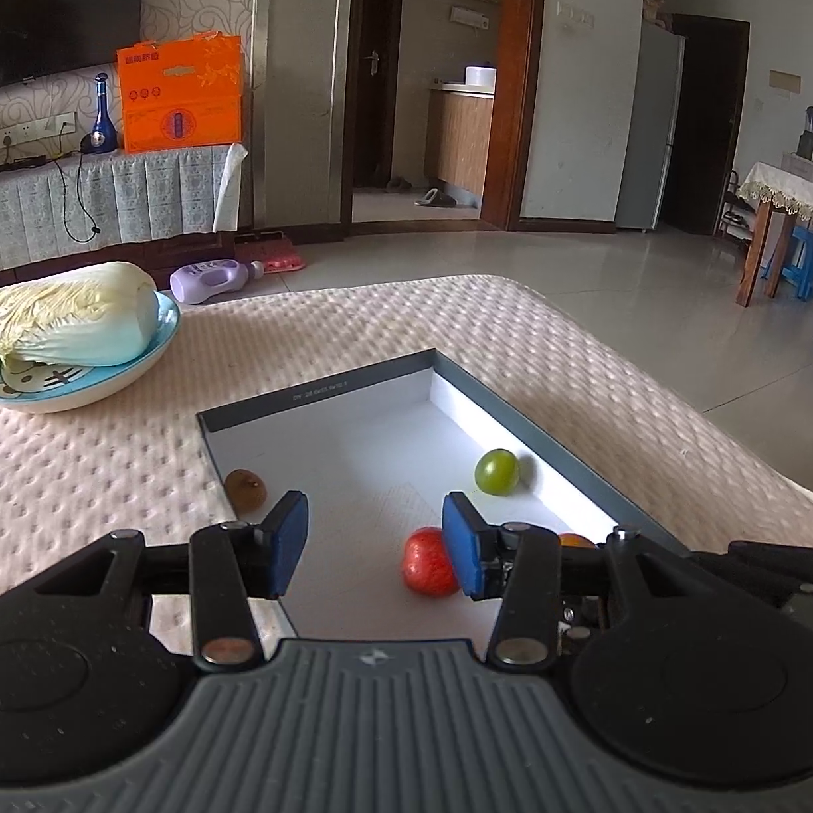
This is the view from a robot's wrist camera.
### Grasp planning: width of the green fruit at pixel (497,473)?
2.7 cm

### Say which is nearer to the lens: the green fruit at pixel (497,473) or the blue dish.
the green fruit

